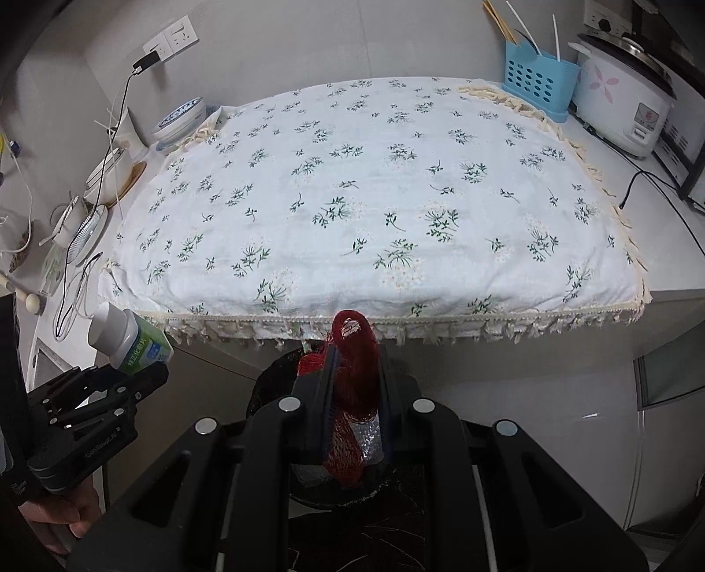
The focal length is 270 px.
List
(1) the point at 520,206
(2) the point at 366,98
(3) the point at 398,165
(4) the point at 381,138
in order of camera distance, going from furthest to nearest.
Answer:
(2) the point at 366,98 > (4) the point at 381,138 > (3) the point at 398,165 > (1) the point at 520,206

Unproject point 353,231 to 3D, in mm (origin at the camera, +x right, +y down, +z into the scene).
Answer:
(-6, -57, 276)

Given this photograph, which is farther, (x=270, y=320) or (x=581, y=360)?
(x=581, y=360)

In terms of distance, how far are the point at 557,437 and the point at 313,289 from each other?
1.150 metres

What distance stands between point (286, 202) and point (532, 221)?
0.945ft

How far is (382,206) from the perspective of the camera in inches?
11.30

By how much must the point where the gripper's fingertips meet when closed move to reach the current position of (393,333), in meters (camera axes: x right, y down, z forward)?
(0.036, 0.013, 0.161)

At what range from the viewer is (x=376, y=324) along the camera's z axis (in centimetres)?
27.9

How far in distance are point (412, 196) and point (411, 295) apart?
0.400 ft

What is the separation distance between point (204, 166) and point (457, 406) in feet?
3.455

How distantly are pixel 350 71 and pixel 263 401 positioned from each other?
714mm

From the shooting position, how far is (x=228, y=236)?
1.007ft

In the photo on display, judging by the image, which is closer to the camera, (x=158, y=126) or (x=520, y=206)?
(x=520, y=206)

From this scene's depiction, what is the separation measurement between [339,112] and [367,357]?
1.521 feet

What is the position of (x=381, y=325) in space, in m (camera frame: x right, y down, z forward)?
(0.023, 0.040, 0.279)

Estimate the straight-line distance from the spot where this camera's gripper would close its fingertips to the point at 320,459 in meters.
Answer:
0.066

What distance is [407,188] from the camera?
11.63 inches

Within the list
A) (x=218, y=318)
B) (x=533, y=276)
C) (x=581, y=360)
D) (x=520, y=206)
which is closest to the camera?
(x=533, y=276)

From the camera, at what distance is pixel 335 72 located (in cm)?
48.1

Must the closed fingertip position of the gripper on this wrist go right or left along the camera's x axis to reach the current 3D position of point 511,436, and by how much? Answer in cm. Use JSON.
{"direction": "right", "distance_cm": 4.3}

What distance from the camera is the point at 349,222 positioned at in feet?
0.930

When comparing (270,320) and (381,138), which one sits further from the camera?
(381,138)

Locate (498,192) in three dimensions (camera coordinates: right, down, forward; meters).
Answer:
(0.163, -0.111, 0.275)

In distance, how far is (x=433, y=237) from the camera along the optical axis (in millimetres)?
258

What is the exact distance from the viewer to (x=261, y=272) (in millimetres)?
270

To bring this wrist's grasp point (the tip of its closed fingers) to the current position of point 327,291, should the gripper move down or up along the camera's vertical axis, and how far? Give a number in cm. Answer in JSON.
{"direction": "up", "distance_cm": 3.3}

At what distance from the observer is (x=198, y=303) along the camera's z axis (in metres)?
0.281
